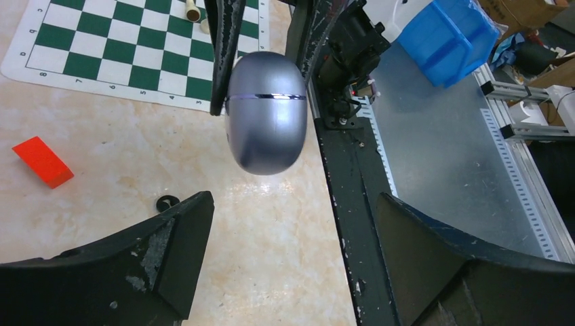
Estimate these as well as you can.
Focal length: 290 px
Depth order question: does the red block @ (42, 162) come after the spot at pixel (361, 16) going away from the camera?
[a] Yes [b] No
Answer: [b]
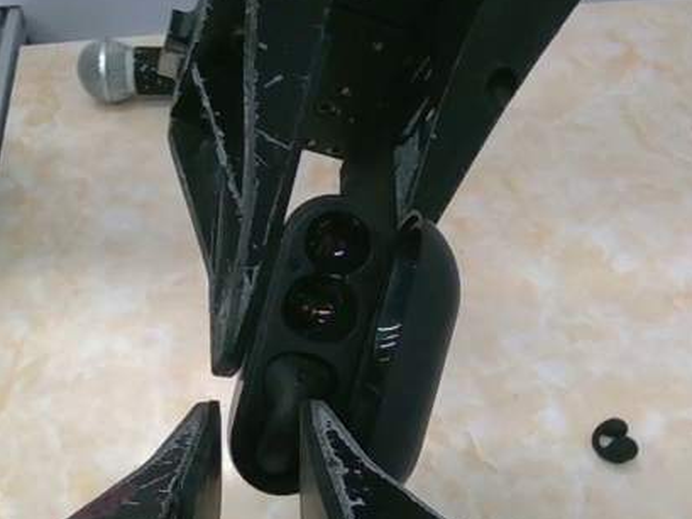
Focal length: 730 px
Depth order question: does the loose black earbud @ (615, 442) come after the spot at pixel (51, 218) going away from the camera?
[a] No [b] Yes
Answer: [a]
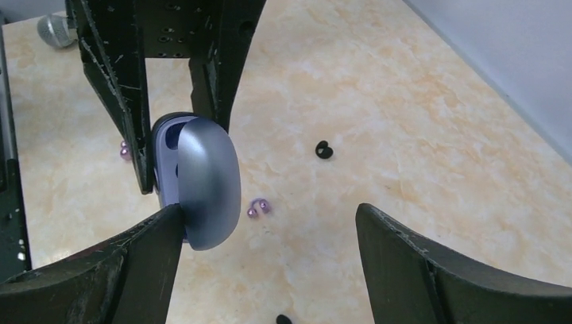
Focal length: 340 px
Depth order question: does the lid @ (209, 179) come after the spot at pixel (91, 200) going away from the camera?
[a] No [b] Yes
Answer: [a]
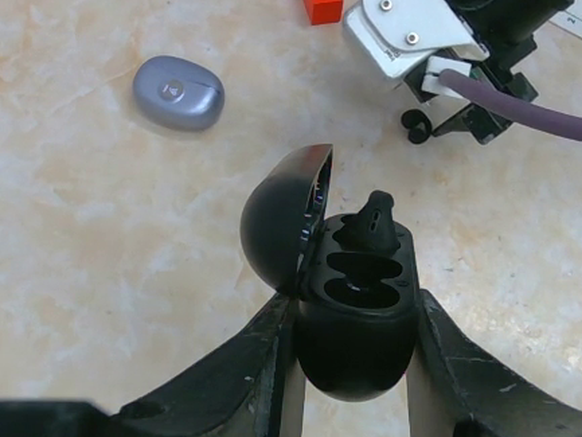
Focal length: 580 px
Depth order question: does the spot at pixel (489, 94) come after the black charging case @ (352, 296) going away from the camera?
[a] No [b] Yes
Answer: [b]
